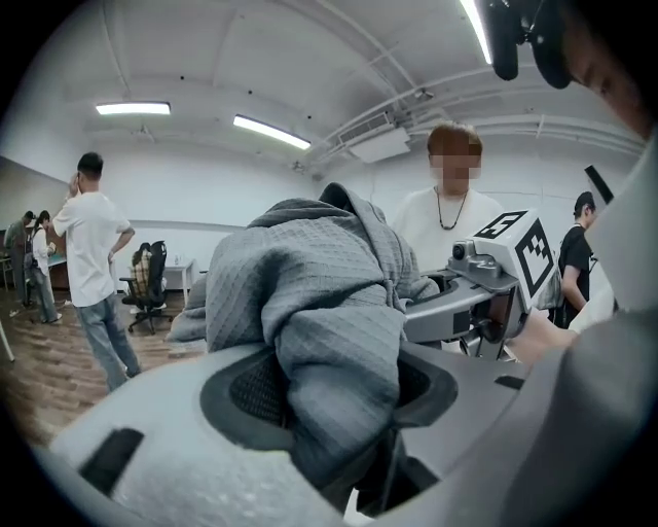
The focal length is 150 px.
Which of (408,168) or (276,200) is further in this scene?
(276,200)

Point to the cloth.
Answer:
[329, 341]

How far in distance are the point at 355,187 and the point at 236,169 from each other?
8.383 feet

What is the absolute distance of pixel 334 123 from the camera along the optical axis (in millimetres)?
2117

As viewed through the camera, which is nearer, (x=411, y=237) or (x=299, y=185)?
(x=411, y=237)

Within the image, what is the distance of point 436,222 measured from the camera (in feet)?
1.812

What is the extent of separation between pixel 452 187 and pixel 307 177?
3.980 metres

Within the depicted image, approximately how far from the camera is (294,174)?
3548mm

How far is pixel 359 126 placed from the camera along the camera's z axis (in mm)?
1762

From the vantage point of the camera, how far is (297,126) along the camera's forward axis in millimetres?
2155

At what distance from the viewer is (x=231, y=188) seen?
274.5 cm

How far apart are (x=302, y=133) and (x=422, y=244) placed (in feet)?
9.704

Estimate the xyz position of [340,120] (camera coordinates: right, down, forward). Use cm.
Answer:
(21.5, -238.4, 205.1)

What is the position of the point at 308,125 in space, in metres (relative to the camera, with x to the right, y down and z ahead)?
(-0.331, -2.414, 2.166)

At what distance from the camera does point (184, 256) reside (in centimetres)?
217.0

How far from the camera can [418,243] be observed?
0.595 metres

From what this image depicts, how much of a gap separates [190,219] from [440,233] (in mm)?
3674

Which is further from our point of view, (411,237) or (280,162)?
(280,162)
